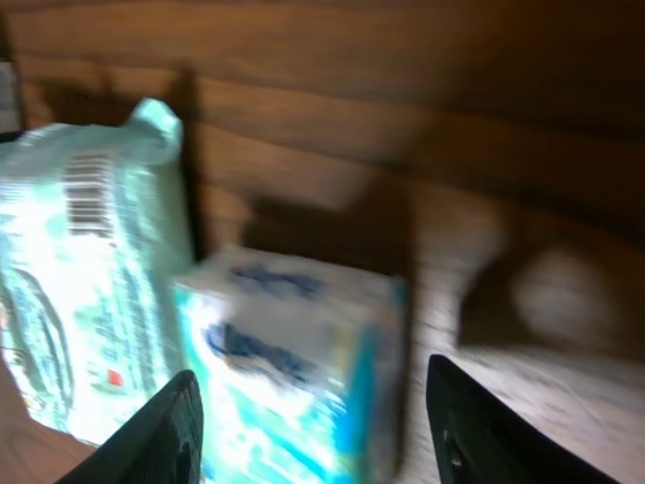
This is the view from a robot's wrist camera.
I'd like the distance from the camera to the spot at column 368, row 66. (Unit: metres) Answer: It's roughly 0.093 metres from the lens.
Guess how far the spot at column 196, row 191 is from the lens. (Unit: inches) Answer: I'd say 5.1 inches.
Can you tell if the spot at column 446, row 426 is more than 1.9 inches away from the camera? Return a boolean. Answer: True
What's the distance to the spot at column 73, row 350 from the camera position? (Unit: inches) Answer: I'd estimate 5.3 inches.
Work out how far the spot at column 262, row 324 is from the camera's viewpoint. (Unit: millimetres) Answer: That's 94 millimetres.
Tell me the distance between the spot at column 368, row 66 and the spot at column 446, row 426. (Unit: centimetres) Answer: Estimated: 7.4 centimetres.
